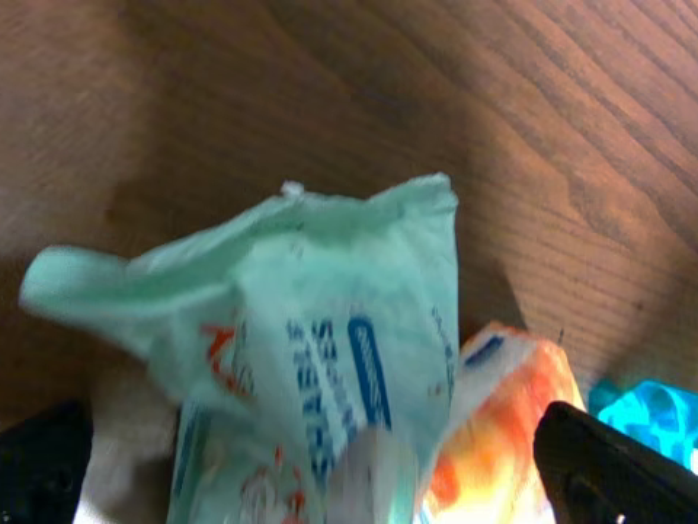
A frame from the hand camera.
Operator: For the tool to point directly at the pale green wipes pack, does it move up or down in the camera picture?
Robot: Up
Operator: Fingertips to the blue translucent bottle at pixel (687, 424), what's the distance? Measure in cm.
Robot: 13.0 centimetres
